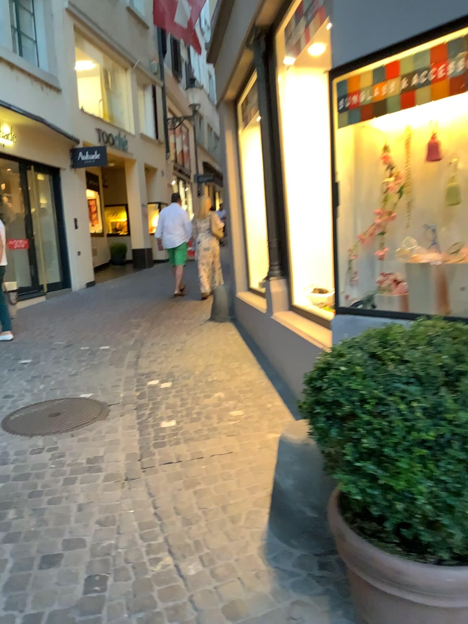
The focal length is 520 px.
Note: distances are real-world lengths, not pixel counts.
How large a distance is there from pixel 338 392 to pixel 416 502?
31 cm

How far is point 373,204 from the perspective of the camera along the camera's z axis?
7.04 ft

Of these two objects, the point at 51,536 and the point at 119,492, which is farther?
the point at 119,492

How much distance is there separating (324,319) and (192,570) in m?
2.00

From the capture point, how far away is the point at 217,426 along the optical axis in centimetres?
337

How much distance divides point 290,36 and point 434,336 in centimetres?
320

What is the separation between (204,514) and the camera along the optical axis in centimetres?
238

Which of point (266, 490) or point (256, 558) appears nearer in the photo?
point (256, 558)

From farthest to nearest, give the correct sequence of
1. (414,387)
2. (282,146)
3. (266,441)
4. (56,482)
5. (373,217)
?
(282,146) > (266,441) > (56,482) > (373,217) > (414,387)

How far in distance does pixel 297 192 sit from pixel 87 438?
2607mm

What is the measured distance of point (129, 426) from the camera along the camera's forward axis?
3451 mm

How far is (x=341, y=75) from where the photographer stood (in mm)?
2037

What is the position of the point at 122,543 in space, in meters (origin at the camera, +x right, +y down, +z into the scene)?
(-0.47, 1.01, 2.19)

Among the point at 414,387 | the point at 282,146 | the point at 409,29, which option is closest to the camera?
the point at 414,387

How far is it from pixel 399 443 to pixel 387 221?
116 centimetres

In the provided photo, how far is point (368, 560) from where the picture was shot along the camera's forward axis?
4.42 feet

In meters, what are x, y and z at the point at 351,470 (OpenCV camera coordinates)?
(0.28, 0.40, 1.24)

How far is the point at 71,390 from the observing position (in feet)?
13.8

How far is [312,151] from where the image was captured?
14.0ft

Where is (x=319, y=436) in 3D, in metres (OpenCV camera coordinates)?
(0.22, 0.34, 1.35)

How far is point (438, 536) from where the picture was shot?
4.02ft

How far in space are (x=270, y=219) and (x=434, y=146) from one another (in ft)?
8.39

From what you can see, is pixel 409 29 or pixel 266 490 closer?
pixel 409 29
